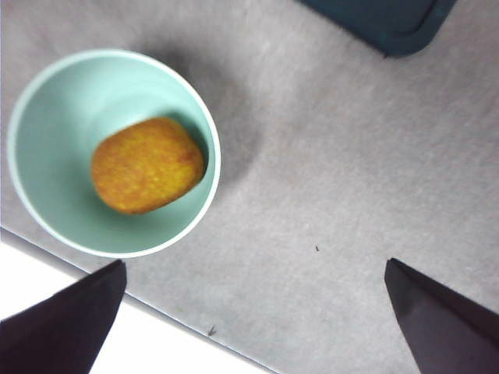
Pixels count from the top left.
Prompt: how wide is the bowl, more than 7 in? Answer yes or no.
Response: no

Prompt: How much distance separates the camera from the bowl?
Response: 8.6 in

